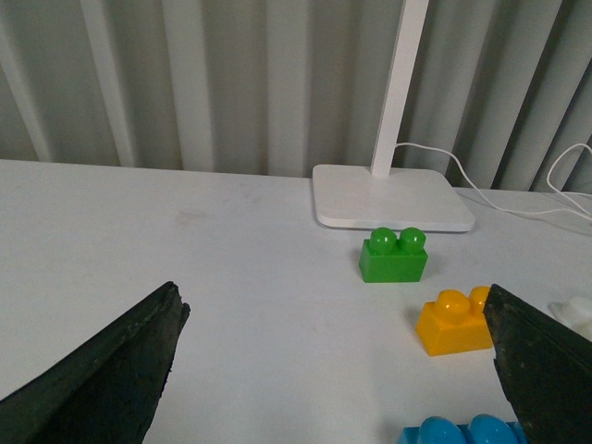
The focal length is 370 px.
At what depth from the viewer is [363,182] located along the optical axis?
0.572 m

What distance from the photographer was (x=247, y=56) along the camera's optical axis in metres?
0.585

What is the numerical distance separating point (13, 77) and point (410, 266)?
0.653m

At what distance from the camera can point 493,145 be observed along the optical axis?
2.006ft

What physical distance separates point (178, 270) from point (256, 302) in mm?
103

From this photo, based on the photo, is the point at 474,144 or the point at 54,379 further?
the point at 474,144

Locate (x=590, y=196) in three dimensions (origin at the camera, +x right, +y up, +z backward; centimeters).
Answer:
(49.3, 5.1, -61.0)

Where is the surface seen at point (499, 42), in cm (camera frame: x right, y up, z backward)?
(30.5, 27.8, -54.9)

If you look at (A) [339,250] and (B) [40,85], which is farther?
(B) [40,85]

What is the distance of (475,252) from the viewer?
0.467m

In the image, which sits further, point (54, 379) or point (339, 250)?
point (339, 250)

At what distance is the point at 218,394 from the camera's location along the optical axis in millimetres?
289

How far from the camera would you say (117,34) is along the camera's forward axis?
549 millimetres

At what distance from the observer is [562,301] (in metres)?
0.400

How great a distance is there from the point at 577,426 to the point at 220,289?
0.347 m

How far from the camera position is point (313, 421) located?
275mm

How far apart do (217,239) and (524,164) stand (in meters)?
0.522

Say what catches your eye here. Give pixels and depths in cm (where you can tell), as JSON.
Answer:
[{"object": "green brick", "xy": [395, 258], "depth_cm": 38.8}, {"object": "yellow block", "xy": [453, 324], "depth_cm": 31.1}, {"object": "lamp stand", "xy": [393, 196], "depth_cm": 54.0}, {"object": "blue brick", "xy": [462, 431]}]
